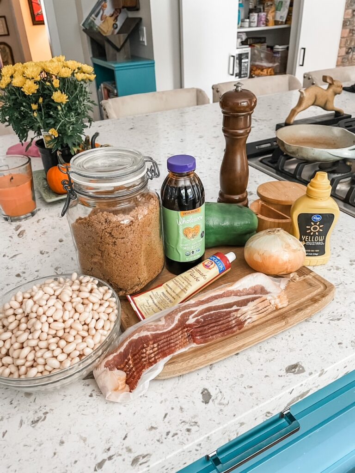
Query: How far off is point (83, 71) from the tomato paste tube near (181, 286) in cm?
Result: 53 centimeters
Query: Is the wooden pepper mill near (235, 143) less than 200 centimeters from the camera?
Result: Yes
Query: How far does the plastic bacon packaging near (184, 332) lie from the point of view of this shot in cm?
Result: 75 centimeters
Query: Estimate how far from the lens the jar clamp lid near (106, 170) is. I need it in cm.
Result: 76 centimeters
